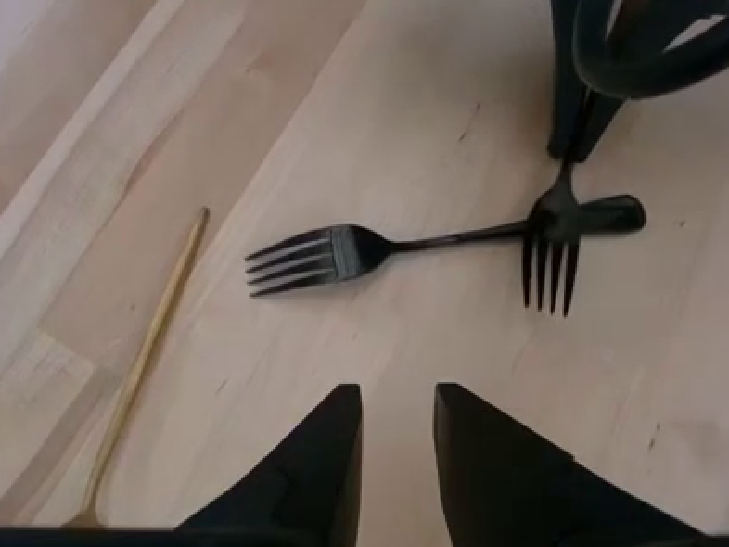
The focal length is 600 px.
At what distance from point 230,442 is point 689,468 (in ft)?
0.606

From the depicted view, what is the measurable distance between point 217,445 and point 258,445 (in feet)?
0.056

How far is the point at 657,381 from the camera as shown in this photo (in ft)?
0.819

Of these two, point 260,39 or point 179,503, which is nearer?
point 179,503

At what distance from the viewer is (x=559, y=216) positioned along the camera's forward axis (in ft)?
0.877

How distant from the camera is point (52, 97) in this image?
0.951ft

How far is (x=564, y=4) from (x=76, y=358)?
0.246 metres

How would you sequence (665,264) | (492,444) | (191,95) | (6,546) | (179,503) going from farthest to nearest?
(191,95) > (665,264) > (179,503) > (492,444) > (6,546)

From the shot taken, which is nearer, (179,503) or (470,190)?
(179,503)

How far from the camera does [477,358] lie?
0.828 ft

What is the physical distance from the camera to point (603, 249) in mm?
265

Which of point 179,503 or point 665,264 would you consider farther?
point 665,264

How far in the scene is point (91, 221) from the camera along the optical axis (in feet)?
0.889

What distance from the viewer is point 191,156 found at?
0.280 m

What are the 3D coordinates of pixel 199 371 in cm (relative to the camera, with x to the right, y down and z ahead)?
(-7.1, 4.2, 25.1)

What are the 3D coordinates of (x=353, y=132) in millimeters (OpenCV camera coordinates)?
(-6, -65, 283)

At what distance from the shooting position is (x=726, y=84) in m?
0.288

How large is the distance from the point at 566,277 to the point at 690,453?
85mm

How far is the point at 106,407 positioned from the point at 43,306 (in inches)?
2.16

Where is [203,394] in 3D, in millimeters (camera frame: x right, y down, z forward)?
(-68, 51, 249)

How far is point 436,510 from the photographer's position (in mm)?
235

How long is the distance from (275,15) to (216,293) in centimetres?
14.4

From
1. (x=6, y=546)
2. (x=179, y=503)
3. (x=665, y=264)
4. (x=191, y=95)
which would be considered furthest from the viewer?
(x=191, y=95)
